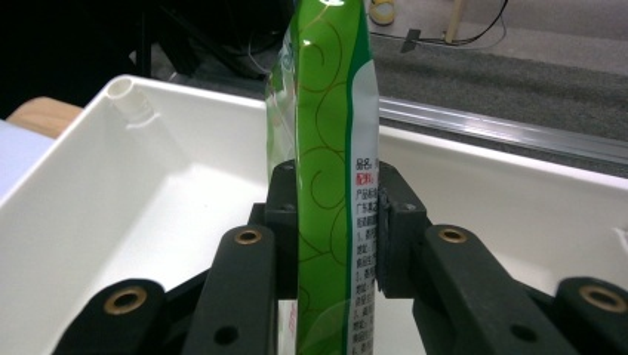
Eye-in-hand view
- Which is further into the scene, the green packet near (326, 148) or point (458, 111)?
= point (458, 111)
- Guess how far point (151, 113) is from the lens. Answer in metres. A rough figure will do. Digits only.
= 0.21
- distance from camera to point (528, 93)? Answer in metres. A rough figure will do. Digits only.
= 1.08
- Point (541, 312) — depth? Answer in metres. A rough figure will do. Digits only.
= 0.05
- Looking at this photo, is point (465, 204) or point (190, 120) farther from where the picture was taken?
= point (190, 120)
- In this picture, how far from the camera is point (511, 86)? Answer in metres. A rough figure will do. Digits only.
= 1.10
